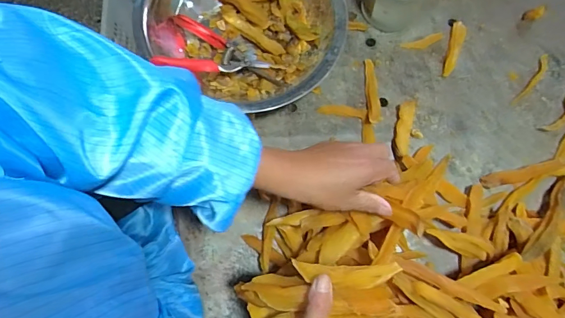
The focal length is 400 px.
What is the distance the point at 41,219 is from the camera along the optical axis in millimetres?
201

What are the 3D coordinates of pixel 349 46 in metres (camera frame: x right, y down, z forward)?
(0.100, -0.169, 0.605)

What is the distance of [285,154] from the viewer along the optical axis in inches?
14.97

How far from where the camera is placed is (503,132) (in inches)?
22.19

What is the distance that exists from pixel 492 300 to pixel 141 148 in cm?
41.1

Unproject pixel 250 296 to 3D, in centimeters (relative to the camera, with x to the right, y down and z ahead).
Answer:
(-3.2, 13.9, 40.9)

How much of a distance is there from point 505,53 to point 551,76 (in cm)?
7.0

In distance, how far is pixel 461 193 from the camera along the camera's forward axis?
0.53 metres

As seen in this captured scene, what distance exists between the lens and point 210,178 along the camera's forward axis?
1.051 ft

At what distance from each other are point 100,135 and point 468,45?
535 mm

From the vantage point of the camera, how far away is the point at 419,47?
1.966ft

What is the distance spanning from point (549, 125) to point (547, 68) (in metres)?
0.09

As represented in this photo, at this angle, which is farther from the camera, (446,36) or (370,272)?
(446,36)

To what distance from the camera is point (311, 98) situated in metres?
0.58

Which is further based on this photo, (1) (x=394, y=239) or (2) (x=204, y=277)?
(2) (x=204, y=277)

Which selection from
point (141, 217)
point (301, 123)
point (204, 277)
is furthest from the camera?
point (301, 123)

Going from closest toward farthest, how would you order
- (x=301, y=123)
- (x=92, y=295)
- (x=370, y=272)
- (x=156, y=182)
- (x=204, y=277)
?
(x=92, y=295), (x=156, y=182), (x=370, y=272), (x=204, y=277), (x=301, y=123)

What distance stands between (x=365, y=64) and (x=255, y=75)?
6.41 inches

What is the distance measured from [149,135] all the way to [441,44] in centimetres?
47.3

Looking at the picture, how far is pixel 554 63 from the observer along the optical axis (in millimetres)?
586

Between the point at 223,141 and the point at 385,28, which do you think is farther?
the point at 385,28

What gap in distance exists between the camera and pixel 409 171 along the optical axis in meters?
0.51

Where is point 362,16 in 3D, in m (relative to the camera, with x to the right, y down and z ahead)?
(0.122, -0.218, 0.617)
